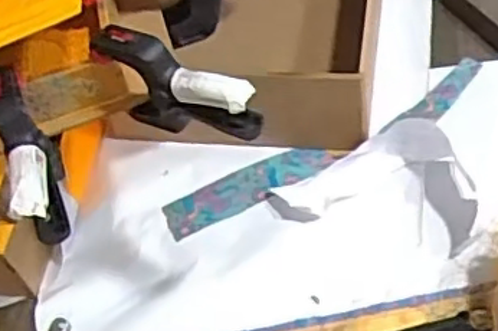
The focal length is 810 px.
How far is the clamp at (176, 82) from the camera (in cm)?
47.5
